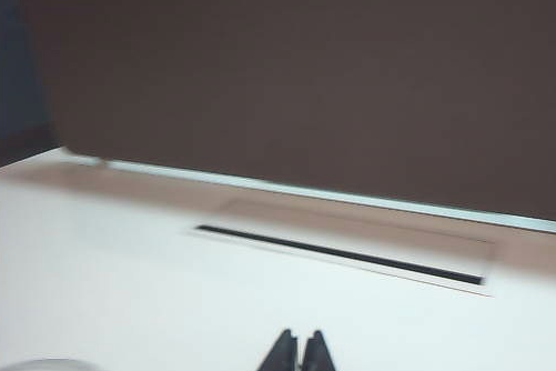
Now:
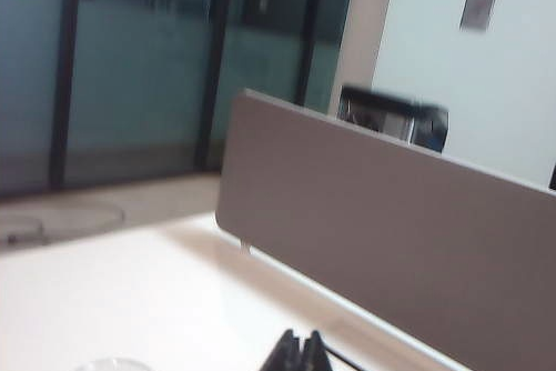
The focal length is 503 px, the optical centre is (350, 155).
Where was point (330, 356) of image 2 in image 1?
[218, 236]
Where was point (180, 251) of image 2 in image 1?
[14, 188]
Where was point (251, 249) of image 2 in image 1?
[111, 163]
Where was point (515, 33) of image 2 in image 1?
out of view
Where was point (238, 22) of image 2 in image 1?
out of view
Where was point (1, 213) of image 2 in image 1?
out of view
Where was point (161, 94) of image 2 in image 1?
[16, 67]
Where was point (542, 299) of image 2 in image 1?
[447, 80]
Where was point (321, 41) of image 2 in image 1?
out of view
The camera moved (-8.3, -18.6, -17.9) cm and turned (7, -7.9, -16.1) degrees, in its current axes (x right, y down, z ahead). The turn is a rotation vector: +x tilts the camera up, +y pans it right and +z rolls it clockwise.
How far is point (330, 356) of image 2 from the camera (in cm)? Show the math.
Same point in image 1: (218, 236)
Lens distortion: small
Without the rotation = (218, 236) rotated by (-7, 7.9, 16.1) degrees = (262, 266)
Shift in y = 266 - 356 = -90 px
Pixels from centre = 266 - 155 = 111 px
Depth = (focal length * move down - pixels from centre * move ahead) / shift = (503 * (-18.6) - 111 * (-17.9)) / (-90) = (-9355.8 - (-1986.9)) / (-90) = -7368.9 / (-90) = 81.9 cm
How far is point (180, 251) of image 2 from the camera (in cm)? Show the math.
Same point in image 1: (14, 188)
Lens distortion: small
Without the rotation = (14, 188) rotated by (-7, 7.9, 16.1) degrees = (100, 166)
Shift in y = 166 - 251 = -85 px
Pixels from centre = 166 - 155 = 11 px
Depth = (focal length * move down - pixels from centre * move ahead) / shift = (503 * (-18.6) - 11 * (-17.9)) / (-85) = (-9355.8 - (-196.9)) / (-85) = -9158.9 / (-85) = 107.8 cm
